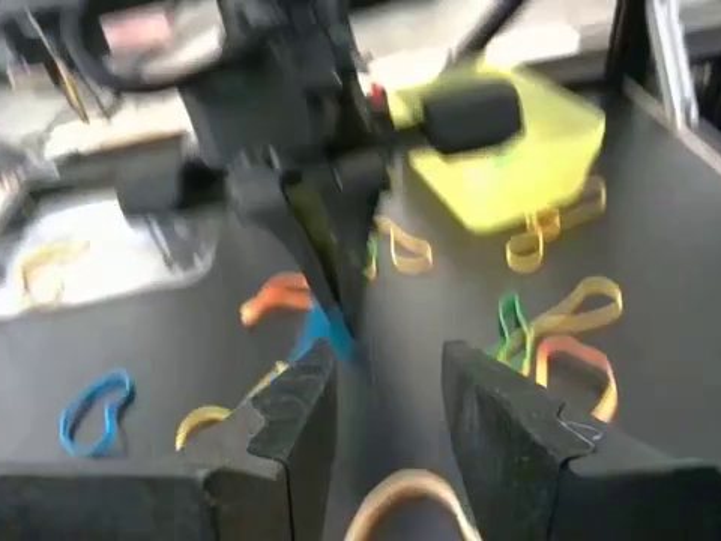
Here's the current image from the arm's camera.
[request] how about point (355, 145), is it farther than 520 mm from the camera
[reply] no
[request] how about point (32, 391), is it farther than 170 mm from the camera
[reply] yes
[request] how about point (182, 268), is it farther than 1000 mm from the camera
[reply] no
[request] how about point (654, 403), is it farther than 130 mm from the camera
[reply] yes
